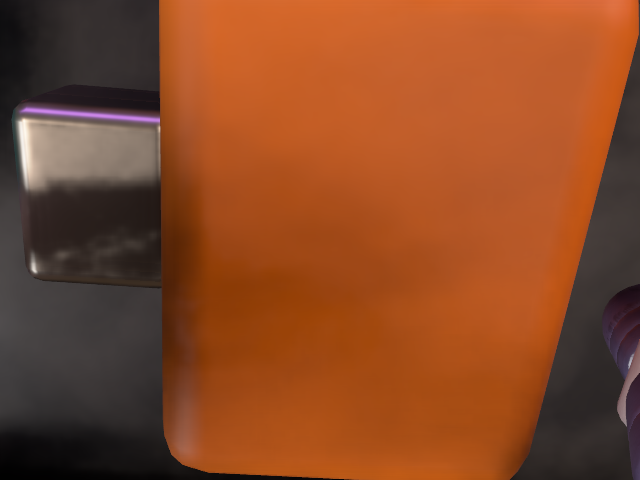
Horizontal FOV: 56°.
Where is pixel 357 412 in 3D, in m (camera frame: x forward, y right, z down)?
(0.089, 0.005, 0.025)

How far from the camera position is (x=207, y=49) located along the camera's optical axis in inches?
2.75

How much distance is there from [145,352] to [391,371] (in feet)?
0.434

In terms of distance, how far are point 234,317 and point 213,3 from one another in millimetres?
40

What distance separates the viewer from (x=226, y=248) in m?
0.079

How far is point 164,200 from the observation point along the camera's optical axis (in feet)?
0.262

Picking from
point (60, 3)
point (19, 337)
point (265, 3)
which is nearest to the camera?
point (265, 3)

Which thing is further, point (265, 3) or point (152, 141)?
point (152, 141)

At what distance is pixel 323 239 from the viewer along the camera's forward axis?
0.258ft

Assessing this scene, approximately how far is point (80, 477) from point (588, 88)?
0.697ft

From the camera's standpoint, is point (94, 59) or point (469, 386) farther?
point (94, 59)

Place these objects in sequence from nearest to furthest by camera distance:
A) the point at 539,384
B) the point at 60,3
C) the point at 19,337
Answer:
the point at 539,384, the point at 60,3, the point at 19,337

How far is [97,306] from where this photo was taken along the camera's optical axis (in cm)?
19.2

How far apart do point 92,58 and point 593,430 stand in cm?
20.4

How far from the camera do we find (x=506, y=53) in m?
0.071

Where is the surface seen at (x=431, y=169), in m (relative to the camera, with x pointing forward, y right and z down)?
(0.076, 0.014, -0.009)

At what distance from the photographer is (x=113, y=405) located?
20.6 cm

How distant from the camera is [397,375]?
86mm

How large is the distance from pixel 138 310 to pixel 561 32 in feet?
0.515

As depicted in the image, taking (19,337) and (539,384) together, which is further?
(19,337)

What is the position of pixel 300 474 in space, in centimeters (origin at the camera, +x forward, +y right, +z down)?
(9.4, -0.3, 3.6)

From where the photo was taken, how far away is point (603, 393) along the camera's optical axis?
0.210 meters

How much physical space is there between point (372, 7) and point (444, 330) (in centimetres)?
4.3
